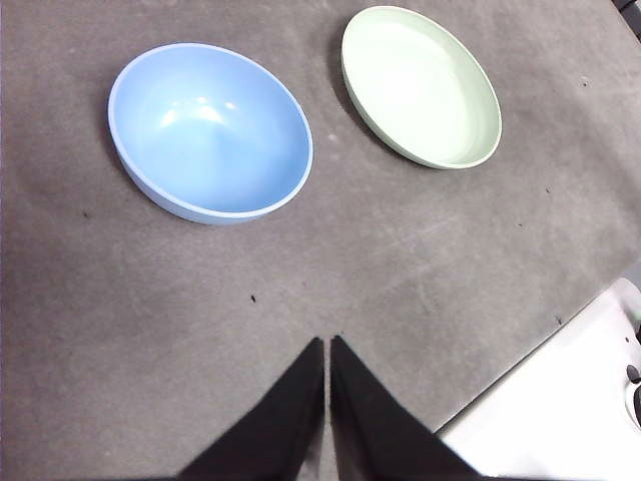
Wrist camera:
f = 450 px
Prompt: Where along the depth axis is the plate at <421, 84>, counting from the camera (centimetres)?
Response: 50.7 centimeters

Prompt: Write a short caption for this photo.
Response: Blue bowl and pale green dish on a grey-brown surface

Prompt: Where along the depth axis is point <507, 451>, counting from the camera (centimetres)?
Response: 37.6 centimeters

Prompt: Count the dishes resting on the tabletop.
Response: Two

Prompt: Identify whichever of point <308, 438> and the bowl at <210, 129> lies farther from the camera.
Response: the bowl at <210, 129>

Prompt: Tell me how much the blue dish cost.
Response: Can't tell its price from the photo

